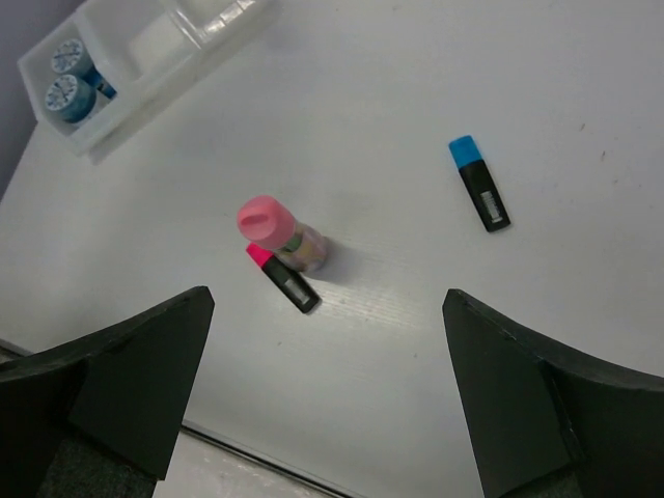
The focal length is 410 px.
the pink-capped marker @ (282,278) z distance from camera: 44 cm
distance from camera to the pink-capped bottle @ (280,233): 35 cm
the blue-capped marker @ (479,183) compared to point (475,431), nearer: Point (475,431)
point (361,425) depth (from camera): 39 cm
Euclidean the blue-capped marker @ (479,183)–the pink-capped marker @ (282,278): 23 cm
